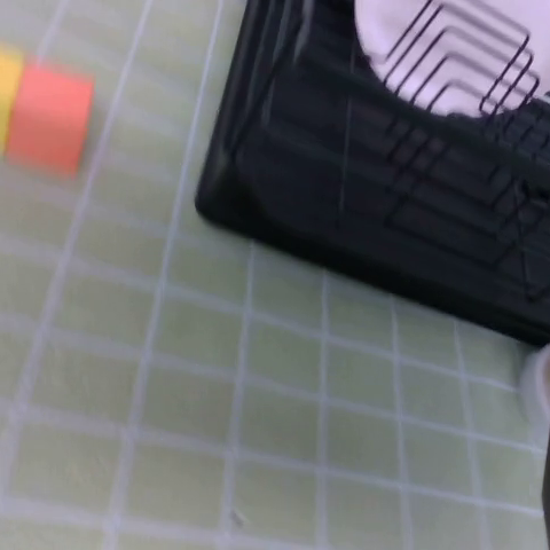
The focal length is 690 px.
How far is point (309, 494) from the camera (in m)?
0.347
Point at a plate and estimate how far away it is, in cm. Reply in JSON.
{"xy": [474, 57], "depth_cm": 55.2}
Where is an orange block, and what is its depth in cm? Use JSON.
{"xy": [52, 108], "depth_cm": 36.7}
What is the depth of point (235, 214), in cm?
41.6
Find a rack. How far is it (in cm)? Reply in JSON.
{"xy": [500, 218], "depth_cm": 53.6}
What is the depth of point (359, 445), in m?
0.376
